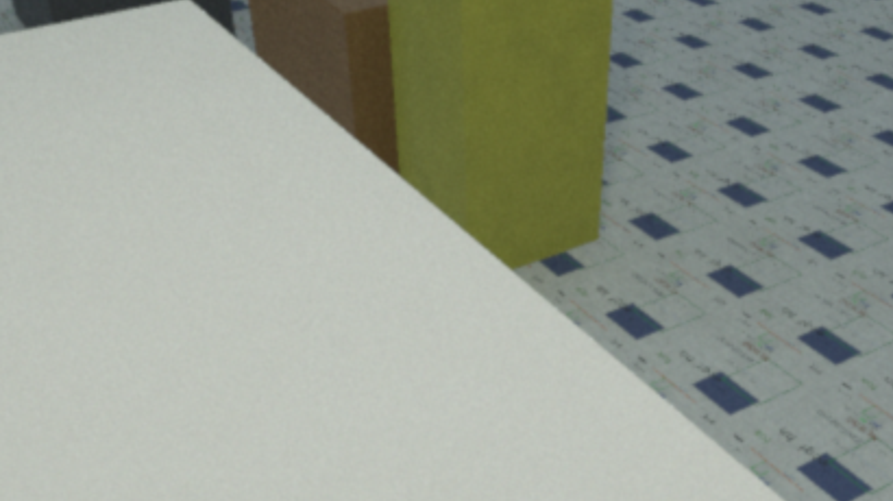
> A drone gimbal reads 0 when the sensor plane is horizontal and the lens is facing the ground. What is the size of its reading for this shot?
~58°.
